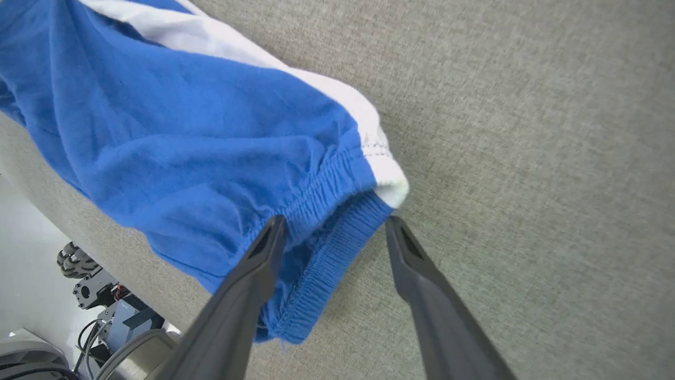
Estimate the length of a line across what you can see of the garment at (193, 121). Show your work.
Actual size ≈ 13.3 cm
Edges: (112, 218), (258, 45)
Size in pixels = √((258 − 112)² + (218 − 45)²) = 226 px
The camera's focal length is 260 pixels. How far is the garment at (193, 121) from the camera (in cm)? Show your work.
Depth = focal length × actual size ÷ size in pixels = 260 × 13.3 ÷ 226 = 15.3 cm
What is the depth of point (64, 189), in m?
0.207
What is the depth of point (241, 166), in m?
0.136
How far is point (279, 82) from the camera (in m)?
0.126
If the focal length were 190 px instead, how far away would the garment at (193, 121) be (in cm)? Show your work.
Depth = focal length × actual size ÷ size in pixels = 190 × 13.3 ÷ 226 = 11.2 cm
